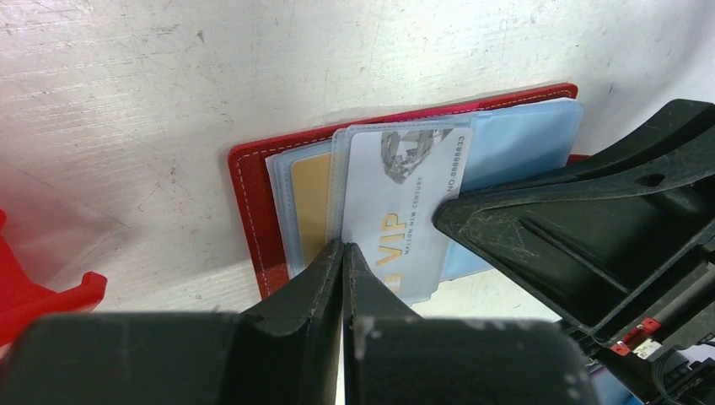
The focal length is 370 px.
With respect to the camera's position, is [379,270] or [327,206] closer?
[327,206]

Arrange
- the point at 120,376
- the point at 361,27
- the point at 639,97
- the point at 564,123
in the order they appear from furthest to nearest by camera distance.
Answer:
the point at 639,97
the point at 564,123
the point at 361,27
the point at 120,376

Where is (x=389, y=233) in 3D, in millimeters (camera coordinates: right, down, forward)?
(15, 11, 159)

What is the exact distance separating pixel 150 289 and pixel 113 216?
0.04m

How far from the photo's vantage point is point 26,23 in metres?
0.09

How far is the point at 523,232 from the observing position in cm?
15.0

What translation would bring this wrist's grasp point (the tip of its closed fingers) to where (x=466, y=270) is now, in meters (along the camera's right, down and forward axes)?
(0.064, 0.017, 0.044)

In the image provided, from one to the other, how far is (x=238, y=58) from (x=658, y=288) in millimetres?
170

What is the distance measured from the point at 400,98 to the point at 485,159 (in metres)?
0.05

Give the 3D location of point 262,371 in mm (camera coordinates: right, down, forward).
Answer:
(-10, 18, 41)

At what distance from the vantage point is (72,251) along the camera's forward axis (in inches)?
4.64

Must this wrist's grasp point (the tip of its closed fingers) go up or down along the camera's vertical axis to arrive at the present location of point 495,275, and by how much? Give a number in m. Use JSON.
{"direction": "down", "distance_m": 0.028}

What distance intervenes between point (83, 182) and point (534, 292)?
0.17 m

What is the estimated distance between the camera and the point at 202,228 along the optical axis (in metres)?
0.13

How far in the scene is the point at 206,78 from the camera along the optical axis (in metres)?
0.11

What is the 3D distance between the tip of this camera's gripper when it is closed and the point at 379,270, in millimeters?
27

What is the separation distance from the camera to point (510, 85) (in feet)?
0.51

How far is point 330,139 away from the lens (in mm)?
133

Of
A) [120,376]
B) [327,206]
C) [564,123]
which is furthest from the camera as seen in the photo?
[564,123]

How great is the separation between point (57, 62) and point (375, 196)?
10.5cm

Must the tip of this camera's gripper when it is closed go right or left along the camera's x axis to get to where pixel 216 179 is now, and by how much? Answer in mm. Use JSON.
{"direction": "left", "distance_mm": 43}

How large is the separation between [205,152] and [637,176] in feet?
0.51

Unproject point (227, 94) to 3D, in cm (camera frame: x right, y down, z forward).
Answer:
(-3.9, -3.5, 11.1)

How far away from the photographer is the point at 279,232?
0.14 metres

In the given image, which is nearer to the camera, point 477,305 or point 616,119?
point 616,119

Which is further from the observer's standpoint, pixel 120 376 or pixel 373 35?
pixel 373 35

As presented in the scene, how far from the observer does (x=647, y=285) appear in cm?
13.9
